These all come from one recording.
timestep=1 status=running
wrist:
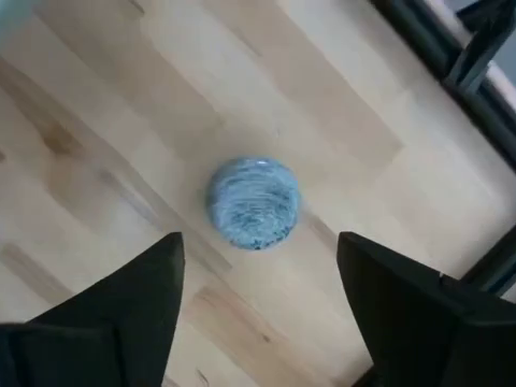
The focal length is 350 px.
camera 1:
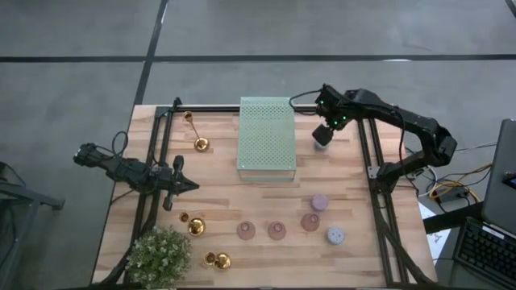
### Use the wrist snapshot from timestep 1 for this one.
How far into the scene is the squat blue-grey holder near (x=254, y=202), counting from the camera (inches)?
9.3 inches

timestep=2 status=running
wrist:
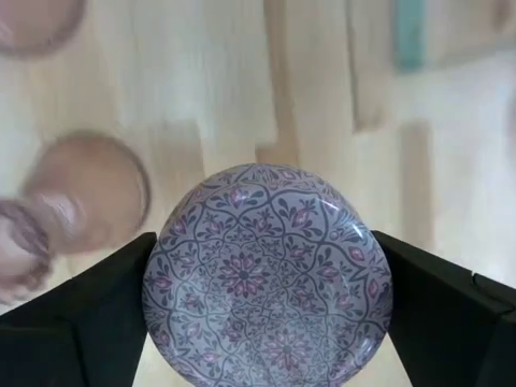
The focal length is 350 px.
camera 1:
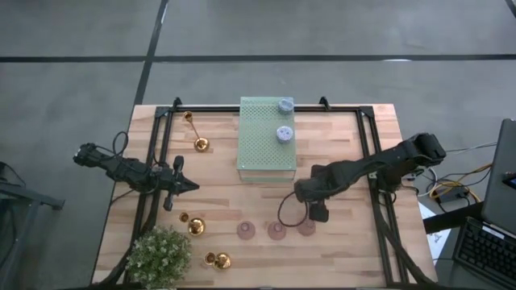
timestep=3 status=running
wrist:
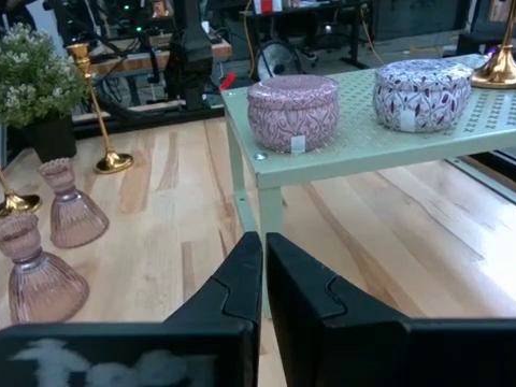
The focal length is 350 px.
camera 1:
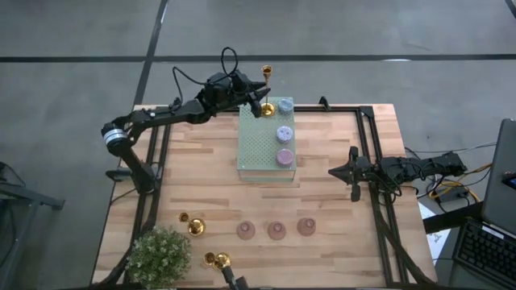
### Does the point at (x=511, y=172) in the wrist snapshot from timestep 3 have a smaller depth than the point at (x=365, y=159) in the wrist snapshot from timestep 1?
No

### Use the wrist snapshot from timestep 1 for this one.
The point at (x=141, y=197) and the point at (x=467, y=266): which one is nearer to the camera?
The point at (x=141, y=197)

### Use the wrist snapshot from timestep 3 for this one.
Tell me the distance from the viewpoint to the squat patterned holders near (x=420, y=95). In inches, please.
9.2 inches

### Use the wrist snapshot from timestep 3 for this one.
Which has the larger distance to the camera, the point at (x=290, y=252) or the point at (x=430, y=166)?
The point at (x=430, y=166)

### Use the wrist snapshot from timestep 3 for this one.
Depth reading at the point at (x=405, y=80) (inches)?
9.2 inches

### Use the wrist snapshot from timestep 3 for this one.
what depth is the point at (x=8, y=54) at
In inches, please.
19.2 inches

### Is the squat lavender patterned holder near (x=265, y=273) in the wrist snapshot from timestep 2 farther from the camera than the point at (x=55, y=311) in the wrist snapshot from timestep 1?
Yes

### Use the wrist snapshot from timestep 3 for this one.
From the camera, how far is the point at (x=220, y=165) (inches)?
21.2 inches

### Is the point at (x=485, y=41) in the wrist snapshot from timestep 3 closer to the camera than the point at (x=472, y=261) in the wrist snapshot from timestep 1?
No

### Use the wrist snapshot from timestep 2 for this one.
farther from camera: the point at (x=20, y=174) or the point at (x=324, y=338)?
The point at (x=20, y=174)

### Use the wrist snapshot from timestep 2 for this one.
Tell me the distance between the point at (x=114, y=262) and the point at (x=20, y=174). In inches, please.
6.1 inches

